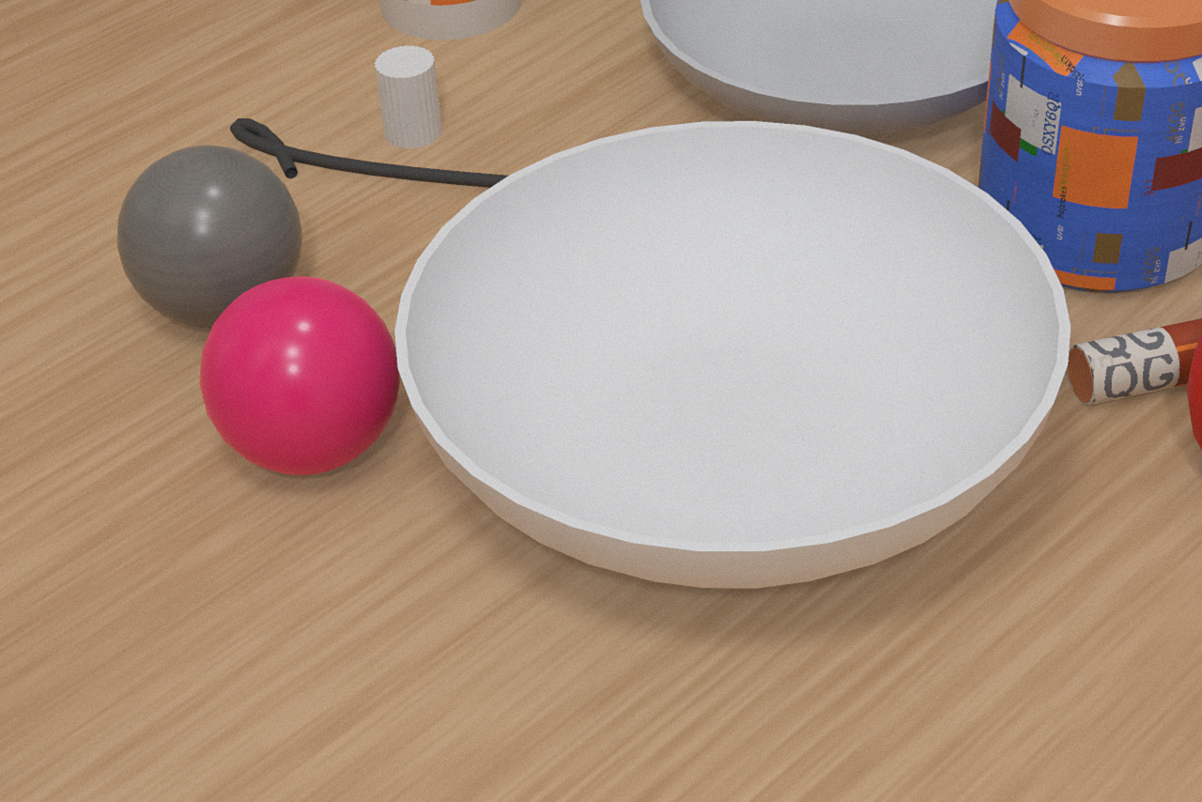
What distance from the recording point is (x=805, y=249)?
63.2 centimetres

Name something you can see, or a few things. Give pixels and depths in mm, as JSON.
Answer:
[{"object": "bowl", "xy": [832, 58], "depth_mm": 738}]

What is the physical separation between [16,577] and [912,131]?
0.34 metres

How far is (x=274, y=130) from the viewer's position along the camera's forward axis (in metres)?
0.73

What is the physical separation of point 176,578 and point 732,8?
0.32 m

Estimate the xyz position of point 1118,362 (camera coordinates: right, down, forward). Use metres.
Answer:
(0.150, -0.011, 0.588)

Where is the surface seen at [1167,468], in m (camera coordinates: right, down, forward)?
(0.161, 0.019, 0.578)

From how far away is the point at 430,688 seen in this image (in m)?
0.53

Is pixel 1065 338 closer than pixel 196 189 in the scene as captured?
Yes

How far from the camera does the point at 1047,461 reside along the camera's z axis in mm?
582

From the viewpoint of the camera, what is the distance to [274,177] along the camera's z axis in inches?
24.66

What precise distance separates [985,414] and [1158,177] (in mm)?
95

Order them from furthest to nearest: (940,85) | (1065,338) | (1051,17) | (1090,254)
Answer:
(940,85) → (1090,254) → (1051,17) → (1065,338)

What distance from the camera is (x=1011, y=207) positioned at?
0.63m

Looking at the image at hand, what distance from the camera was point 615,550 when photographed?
0.50 metres

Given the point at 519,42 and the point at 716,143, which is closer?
the point at 716,143

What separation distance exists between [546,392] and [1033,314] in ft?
0.47

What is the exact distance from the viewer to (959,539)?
561mm
